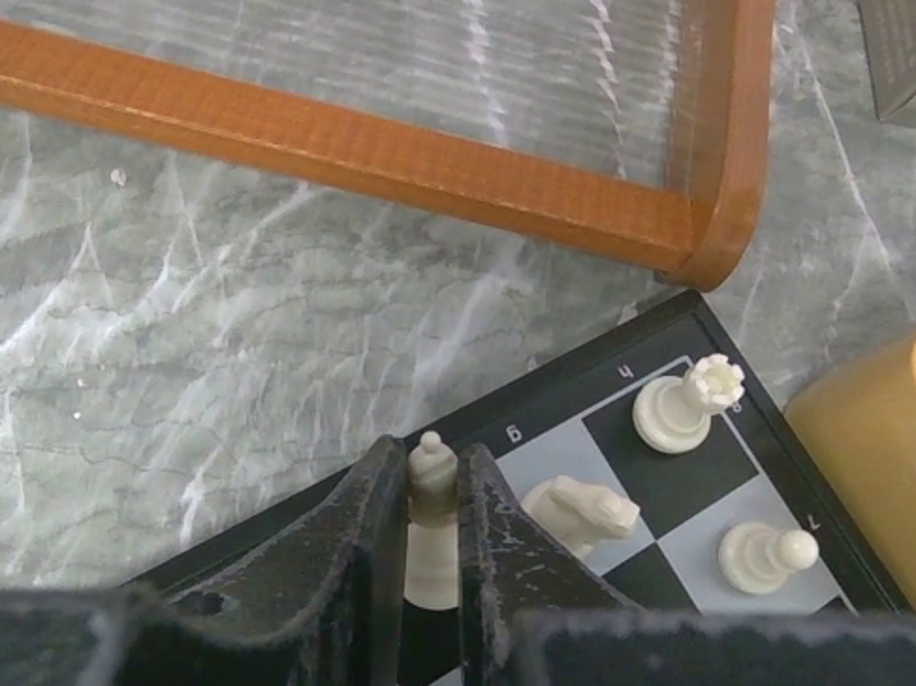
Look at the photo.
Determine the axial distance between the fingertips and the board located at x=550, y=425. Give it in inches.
~1.0 in.

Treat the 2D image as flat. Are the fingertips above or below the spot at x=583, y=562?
Above.

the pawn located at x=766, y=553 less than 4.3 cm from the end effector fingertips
No.

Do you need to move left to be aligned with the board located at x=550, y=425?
No.

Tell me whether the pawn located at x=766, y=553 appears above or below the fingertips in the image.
Below.

